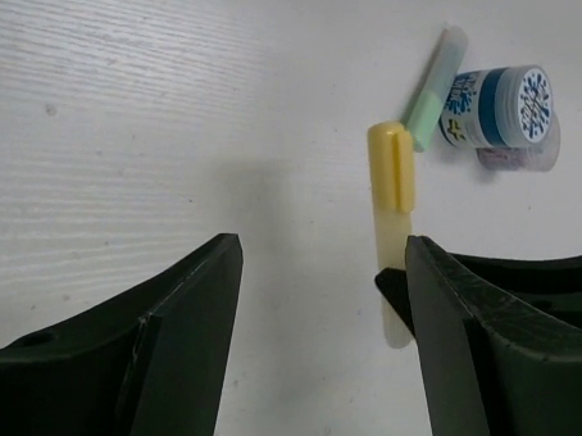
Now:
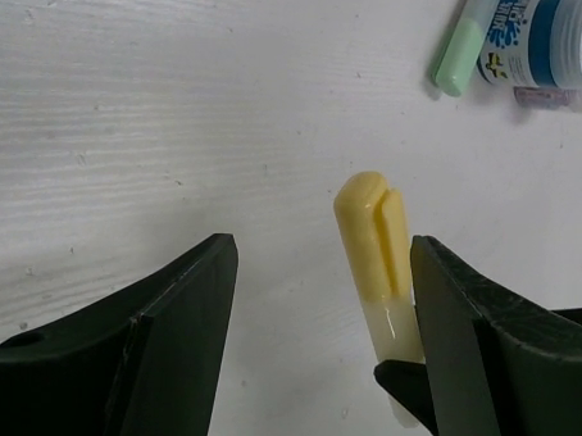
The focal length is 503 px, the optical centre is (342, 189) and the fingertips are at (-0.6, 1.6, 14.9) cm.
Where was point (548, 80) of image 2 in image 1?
[497, 139]
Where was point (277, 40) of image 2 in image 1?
[270, 99]
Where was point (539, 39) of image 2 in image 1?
[486, 106]
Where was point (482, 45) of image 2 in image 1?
[441, 112]
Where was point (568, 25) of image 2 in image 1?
[507, 94]
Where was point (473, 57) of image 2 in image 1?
[433, 120]
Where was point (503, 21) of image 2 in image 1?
[458, 93]
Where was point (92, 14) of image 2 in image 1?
[137, 73]
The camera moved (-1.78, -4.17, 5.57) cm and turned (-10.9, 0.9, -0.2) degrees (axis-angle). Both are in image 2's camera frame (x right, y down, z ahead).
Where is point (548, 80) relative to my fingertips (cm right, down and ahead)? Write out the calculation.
Same point in image 1: (497, 139)
Lens distortion: small
With the camera's turn undone = (497, 139) rotated by (10.9, -0.9, 0.2) degrees = (494, 40)
Disparity in x = 494 − 548 = -54 px
Pixels from centre = 494 − 342 = 152 px
Depth = (focal length × move right − pixels from centre × move ahead) / disparity = (503 × (-1.78) − 152 × 5.57) / (-54) = (-895.34 − 846.64) / (-54) = -1741.98 / (-54) = 32.3 cm
Right of the camera = (x − centre x) × depth / focal length = (548 − 342) × 32.3 / 503 = 13.2 cm
Down from the camera = (y − centre y) × depth / focal length = (80 − 189) × 32.3 / 503 = -7.0 cm
Offset = (right, down, depth) − fingertips = (13.2, -7.0, 32.3) − (-0.6, 1.6, 14.9) = (13.8, -8.6, 17.4) cm
If I closed now, would that point be between the fingertips? no
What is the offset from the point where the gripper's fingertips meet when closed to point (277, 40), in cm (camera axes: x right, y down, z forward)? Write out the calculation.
Same point in image 1: (270, 99)
Lens distortion: small
With the camera's turn undone = (270, 99) rotated by (10.9, -0.9, 0.2) degrees = (258, -5)
Disparity in y = -5 − 40 = -45 px
Pixels from centre = -5 − 189 = -194 px
Depth = (focal length × move down − pixels from centre × move ahead) / disparity = (503 × (-4.17) − (-194) × 5.57) / (-45) = (-2097.51 − (-1080.58)) / (-45) = -1016.93 / (-45) = 22.6 cm
Right of the camera = (x − centre x) × depth / focal length = (277 − 342) × 22.6 / 503 = -2.9 cm
Down from the camera = (y − centre y) × depth / focal length = (40 − 189) × 22.6 / 503 = -6.7 cm
Offset = (right, down, depth) − fingertips = (-2.9, -6.7, 22.6) − (-0.6, 1.6, 14.9) = (-2.3, -8.3, 7.7) cm
If I closed now, would that point be between the fingertips? no
